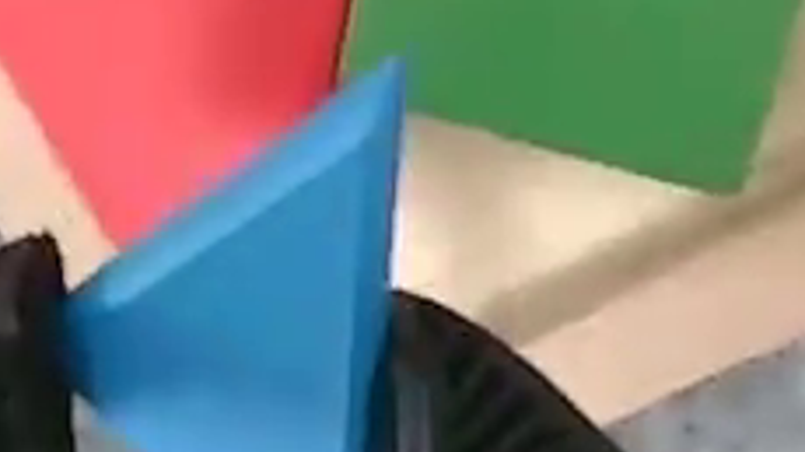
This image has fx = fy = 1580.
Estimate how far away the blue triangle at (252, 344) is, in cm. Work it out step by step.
Physical size ≈ 2.5 cm
Opposite edges: (69, 334), (387, 353)
Size in pixels = sqrt((387 - 69)^2 + (353 - 334)^2) = 319 px
Distance = focal length * physical size / size in pixels = 1580 * 2.5 / 319 = 12.4 cm
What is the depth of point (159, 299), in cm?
12.1
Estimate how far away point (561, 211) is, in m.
0.162
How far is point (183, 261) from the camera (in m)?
0.119
